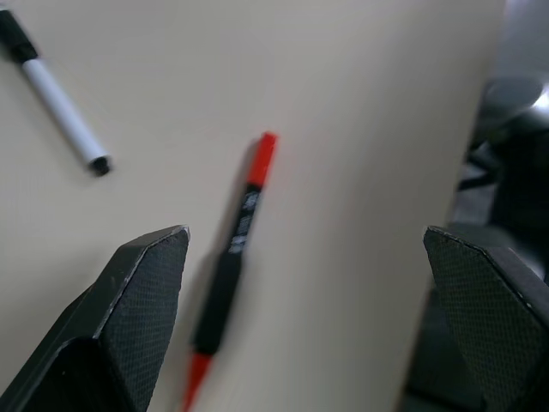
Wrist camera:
What is the depth value of point (487, 262)? A rough figure will do. Reply in plain English. The depth is 70 mm.
What is the depth value of point (60, 162)? A rough figure will do. Reply in plain English. The depth is 150 mm.
What is the depth value of point (531, 276)? A rough figure will do. Reply in plain English. The depth is 65 mm.
